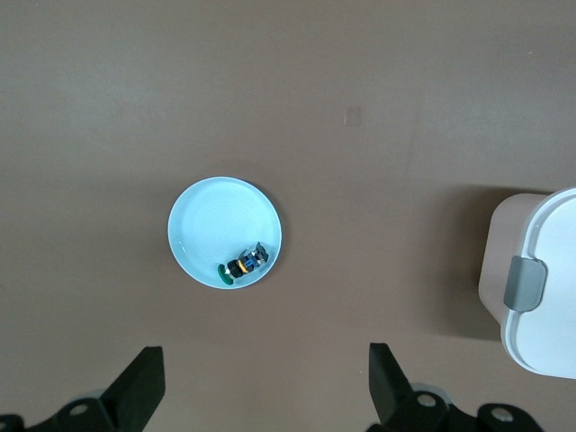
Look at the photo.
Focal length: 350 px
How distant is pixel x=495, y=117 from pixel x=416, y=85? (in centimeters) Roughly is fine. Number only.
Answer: 13
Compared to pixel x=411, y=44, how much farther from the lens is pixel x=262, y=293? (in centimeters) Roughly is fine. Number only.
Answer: 9
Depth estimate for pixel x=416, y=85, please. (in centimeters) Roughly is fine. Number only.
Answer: 51
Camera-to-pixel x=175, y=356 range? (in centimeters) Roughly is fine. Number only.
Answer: 63
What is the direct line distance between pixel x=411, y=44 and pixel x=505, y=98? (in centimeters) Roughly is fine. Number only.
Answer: 16
